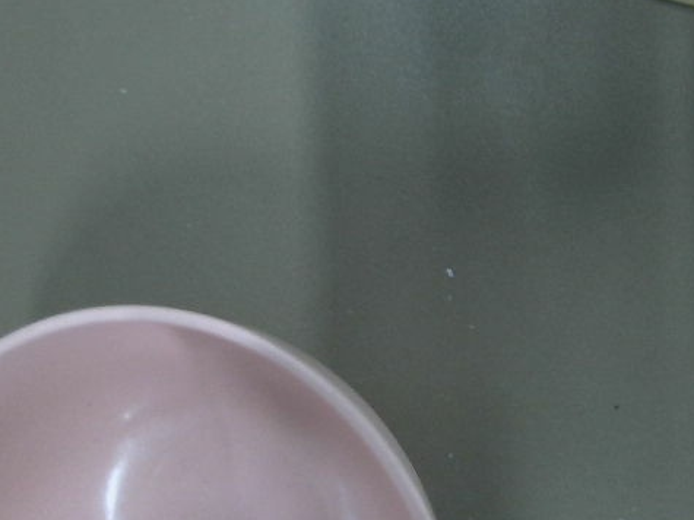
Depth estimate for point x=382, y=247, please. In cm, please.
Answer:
about 21.6 cm
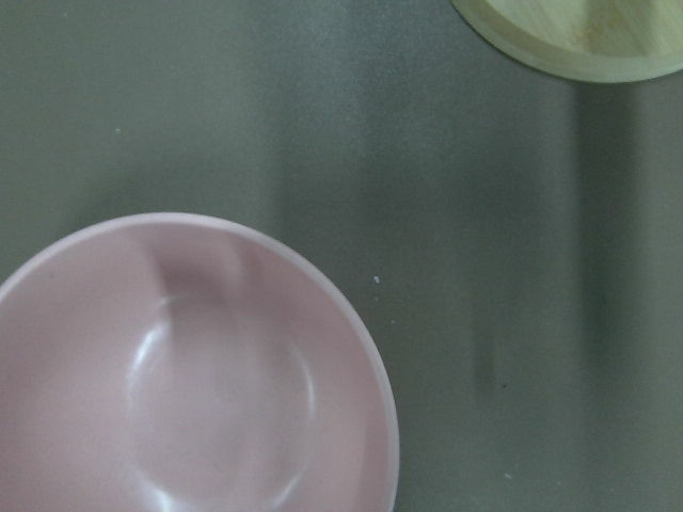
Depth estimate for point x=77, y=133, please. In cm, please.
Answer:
about 20.7 cm
